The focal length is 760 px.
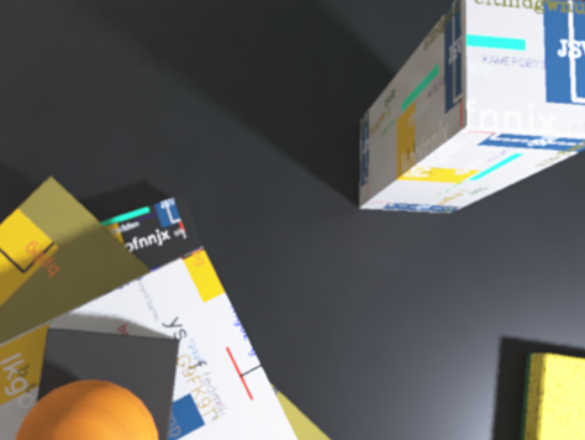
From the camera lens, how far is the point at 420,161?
392mm

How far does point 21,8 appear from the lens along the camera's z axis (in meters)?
0.524

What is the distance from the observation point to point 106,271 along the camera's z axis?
1.458 ft

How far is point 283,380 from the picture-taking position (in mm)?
510

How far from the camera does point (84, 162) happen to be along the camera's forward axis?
0.514m

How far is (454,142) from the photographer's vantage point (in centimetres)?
35.2

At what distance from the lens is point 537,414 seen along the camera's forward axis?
504 millimetres
